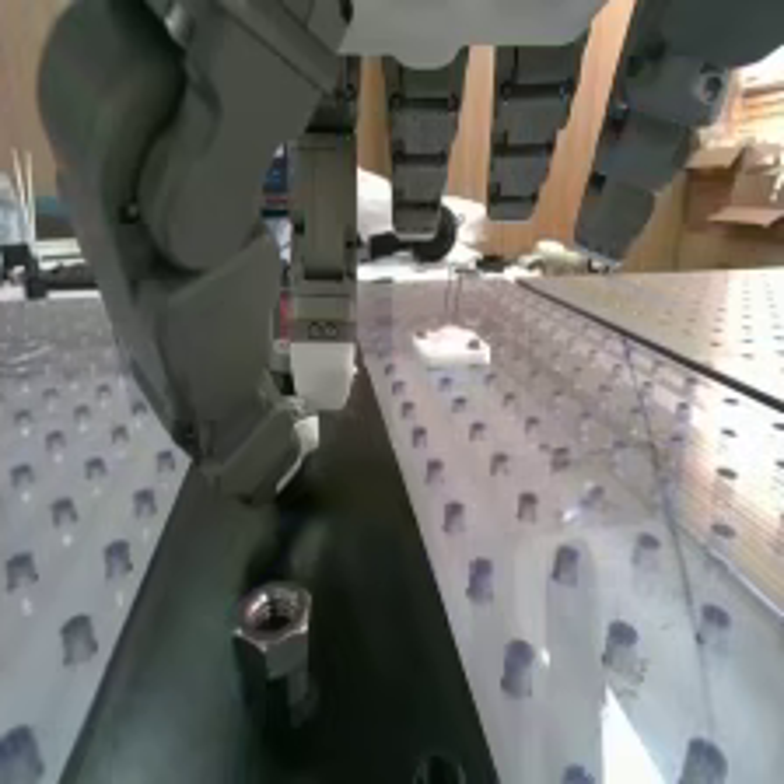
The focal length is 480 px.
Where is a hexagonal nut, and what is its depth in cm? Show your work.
Location: (274, 617)
Edge pixels: (236, 630), (306, 630)
Apparent size = 306 - 236 = 70 px
Physical size ~ 1.2 cm
Depth = focal length * physical size / apparent size = 480 * 1.2 / 70 = 8.2 cm
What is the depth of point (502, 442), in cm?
19.0
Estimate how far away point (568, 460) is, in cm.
17.7
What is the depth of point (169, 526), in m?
0.13
